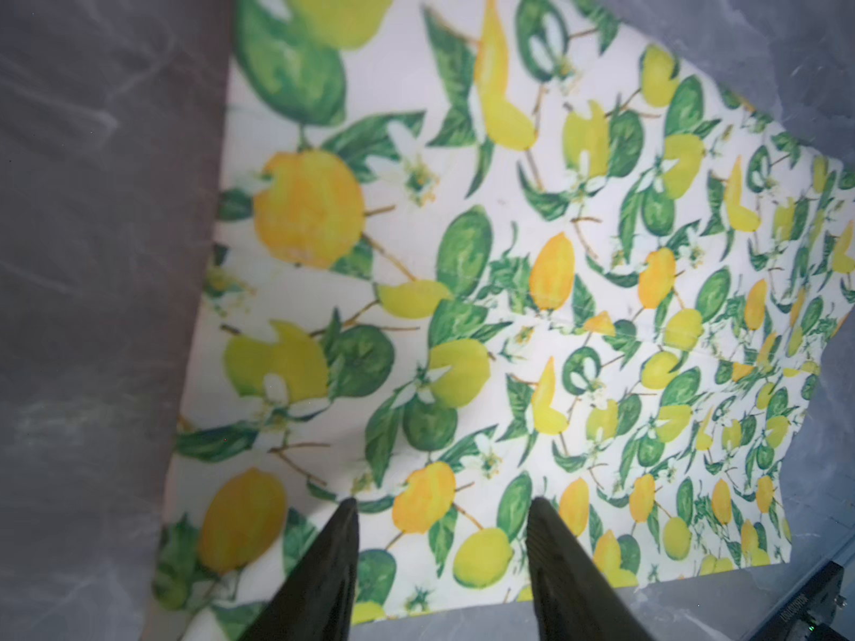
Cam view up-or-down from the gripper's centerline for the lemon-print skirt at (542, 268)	up
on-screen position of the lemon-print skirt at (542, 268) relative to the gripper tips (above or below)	above
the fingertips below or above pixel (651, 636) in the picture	above
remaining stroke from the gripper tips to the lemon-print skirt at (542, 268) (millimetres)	49
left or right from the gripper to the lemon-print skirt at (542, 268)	right
